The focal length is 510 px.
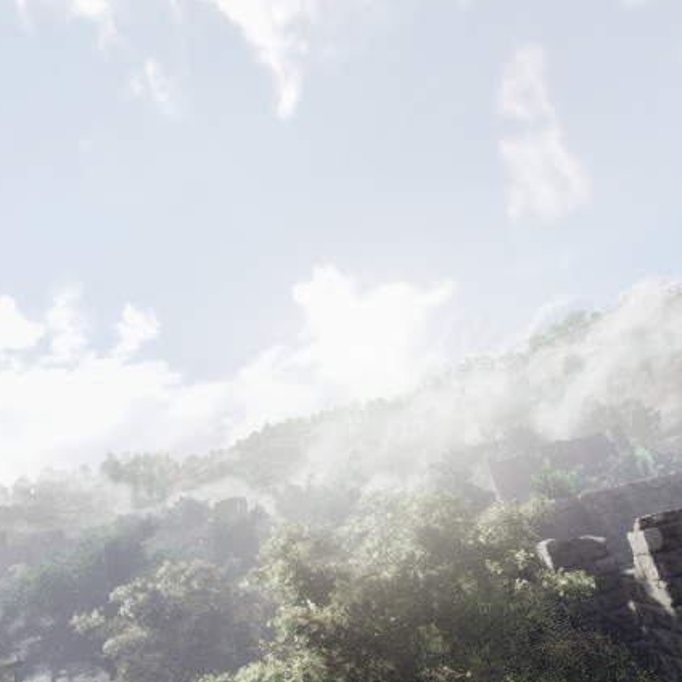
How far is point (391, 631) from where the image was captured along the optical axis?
26.7 feet

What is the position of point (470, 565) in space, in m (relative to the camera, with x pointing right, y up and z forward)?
(2.24, -3.92, 8.56)

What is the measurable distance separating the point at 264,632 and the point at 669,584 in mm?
25579

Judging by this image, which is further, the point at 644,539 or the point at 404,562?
the point at 404,562

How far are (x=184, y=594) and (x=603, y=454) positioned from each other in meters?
69.1

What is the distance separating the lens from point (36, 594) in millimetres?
34713

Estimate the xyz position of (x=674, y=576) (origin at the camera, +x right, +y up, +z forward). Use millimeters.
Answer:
(4519, -3234, 6614)

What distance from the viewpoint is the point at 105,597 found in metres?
36.1

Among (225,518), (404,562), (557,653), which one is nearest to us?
(557,653)

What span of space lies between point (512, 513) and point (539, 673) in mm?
3485

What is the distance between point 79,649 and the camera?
3418 cm

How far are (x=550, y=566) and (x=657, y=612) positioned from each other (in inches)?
169

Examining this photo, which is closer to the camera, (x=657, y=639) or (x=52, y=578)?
(x=657, y=639)

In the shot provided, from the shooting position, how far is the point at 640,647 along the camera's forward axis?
33.2 ft

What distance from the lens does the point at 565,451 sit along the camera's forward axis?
6785 centimetres

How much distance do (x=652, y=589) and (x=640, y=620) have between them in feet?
2.88

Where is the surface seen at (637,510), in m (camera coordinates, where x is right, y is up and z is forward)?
(12.37, -7.21, 20.52)

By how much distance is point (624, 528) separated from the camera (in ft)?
65.9

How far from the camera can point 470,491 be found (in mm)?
36566

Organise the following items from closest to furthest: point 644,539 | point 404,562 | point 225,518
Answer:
point 644,539 → point 404,562 → point 225,518

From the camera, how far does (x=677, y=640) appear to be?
6.51 metres

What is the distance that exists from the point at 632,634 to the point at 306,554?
740 cm

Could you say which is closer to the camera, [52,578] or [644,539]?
[644,539]
